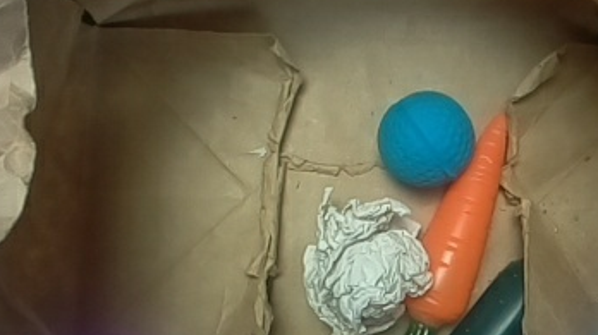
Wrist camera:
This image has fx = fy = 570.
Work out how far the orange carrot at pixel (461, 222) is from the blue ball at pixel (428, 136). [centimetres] 3.9
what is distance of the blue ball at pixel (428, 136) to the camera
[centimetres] 22.0
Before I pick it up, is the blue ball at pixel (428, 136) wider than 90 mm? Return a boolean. False
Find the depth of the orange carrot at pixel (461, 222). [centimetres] 23.2
